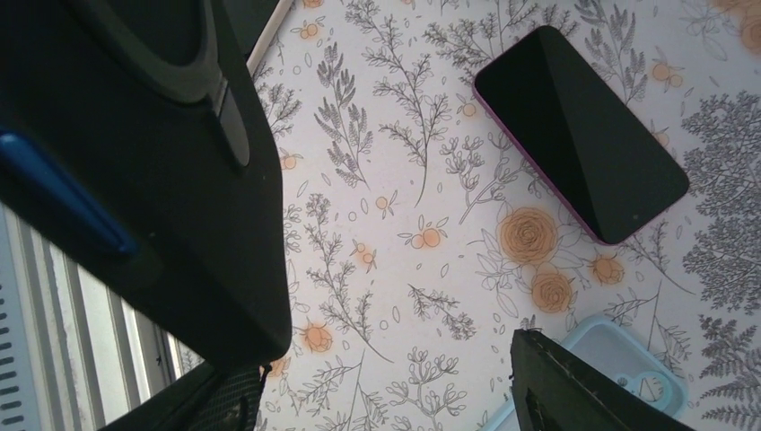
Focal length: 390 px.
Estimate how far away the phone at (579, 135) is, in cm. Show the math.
Real size ≈ 14.5 cm
Edges: (507, 51), (651, 219)
Apparent size = √((651 - 507)² + (219 - 51)²) = 221 px
Distance = focal length × real size / apparent size = 390 × 14.5 / 221 = 25.6 cm
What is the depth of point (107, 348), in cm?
28.5
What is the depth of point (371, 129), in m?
0.276
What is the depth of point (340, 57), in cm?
28.1
